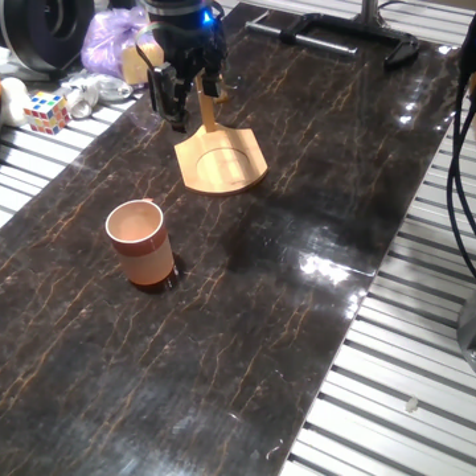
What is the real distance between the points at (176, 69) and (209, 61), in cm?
6.5
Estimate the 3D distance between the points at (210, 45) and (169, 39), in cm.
12.0
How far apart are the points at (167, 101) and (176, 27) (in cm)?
8.7
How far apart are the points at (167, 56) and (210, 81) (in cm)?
11.6
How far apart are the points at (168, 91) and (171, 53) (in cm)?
4.5
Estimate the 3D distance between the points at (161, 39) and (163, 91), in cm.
6.1
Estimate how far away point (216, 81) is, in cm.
83.5
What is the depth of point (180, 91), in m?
0.757
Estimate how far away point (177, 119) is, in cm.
78.2
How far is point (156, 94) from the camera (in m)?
0.737
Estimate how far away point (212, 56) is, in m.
0.788
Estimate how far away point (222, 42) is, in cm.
81.0
